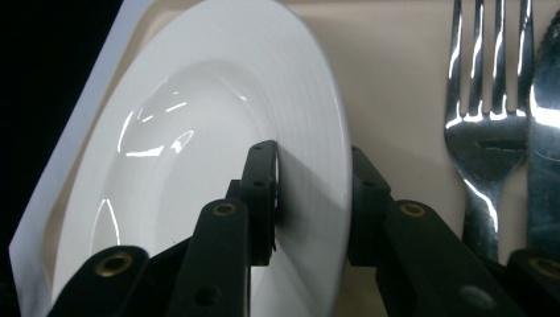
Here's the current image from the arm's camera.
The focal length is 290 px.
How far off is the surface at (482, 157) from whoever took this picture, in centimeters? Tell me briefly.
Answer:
Along the camera's viewing axis, the surface at (482, 157) is 8.9 cm out.
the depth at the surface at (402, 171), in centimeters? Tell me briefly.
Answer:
The estimated depth of the surface at (402, 171) from the camera is 10.5 cm.
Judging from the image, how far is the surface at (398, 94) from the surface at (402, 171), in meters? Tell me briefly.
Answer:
distance from the surface at (398, 94) to the surface at (402, 171) is roughly 0.031 m
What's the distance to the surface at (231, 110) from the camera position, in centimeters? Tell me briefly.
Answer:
The estimated depth of the surface at (231, 110) from the camera is 16.2 cm.
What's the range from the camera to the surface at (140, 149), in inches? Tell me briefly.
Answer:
The surface at (140, 149) appears at a camera distance of 7.5 in.
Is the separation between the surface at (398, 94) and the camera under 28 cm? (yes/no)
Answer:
yes
